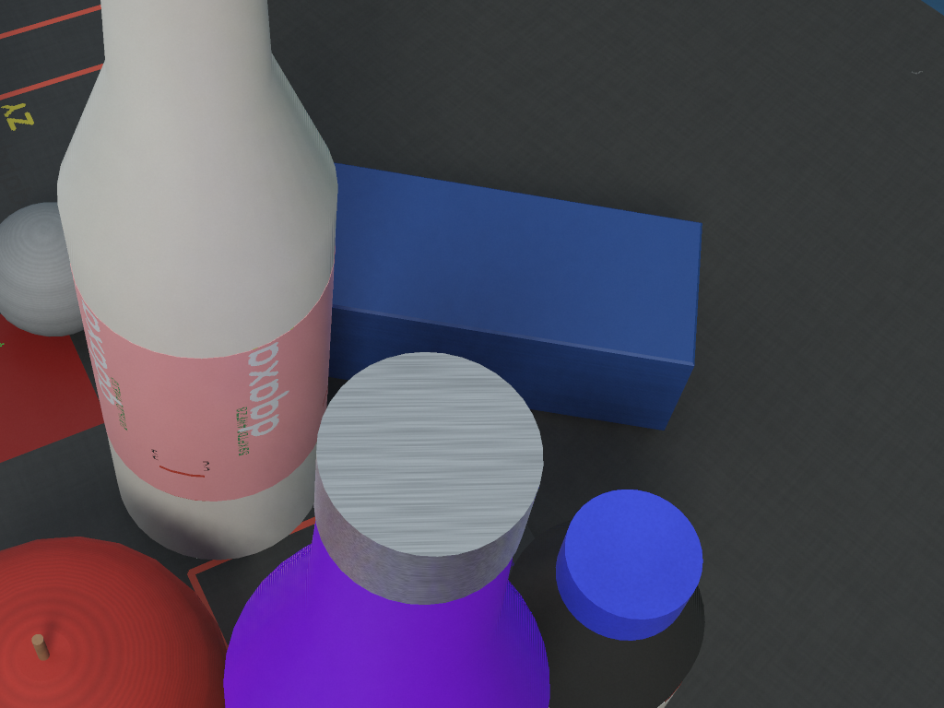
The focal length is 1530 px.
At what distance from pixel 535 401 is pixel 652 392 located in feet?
0.120

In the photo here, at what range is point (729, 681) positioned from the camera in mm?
437

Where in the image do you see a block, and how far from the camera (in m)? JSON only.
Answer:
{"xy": [517, 291], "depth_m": 0.442}

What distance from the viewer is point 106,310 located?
332 millimetres

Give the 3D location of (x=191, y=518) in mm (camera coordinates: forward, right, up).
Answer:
(412, -75, -44)

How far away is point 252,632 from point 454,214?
8.22 inches

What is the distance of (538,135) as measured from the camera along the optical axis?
52.9 centimetres

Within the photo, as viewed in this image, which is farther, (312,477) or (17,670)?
(312,477)

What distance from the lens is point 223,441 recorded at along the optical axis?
0.373m

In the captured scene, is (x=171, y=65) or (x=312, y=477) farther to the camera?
(x=312, y=477)

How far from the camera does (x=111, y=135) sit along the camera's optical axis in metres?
0.298

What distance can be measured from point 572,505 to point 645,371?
0.048 metres

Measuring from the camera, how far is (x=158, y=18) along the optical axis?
26.6 cm

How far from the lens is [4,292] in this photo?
43.9 cm

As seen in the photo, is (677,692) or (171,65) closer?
(171,65)

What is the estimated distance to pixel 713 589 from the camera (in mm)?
450

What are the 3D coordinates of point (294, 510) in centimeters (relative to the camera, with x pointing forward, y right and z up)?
(43.1, -5.0, -4.4)

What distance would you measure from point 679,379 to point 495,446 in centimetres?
24.8
